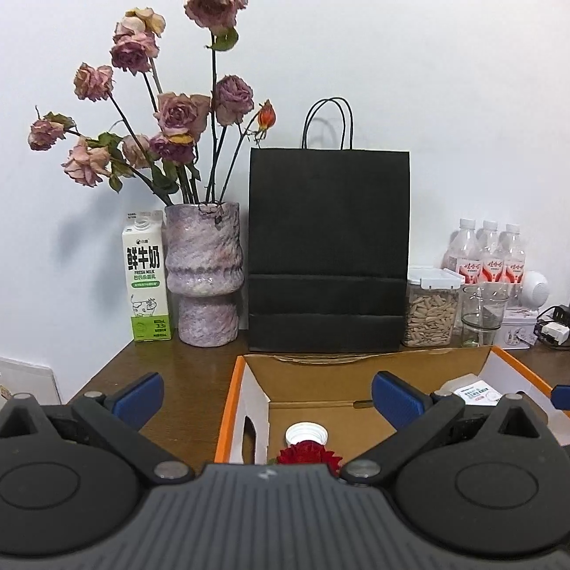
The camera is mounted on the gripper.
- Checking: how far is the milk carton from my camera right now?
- 0.531 metres
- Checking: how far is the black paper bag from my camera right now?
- 0.484 metres
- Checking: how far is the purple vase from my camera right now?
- 0.495 metres
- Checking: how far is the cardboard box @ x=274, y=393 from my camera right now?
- 0.373 metres
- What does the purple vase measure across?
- 0.126 metres
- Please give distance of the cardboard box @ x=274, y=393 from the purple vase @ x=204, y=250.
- 0.244 metres
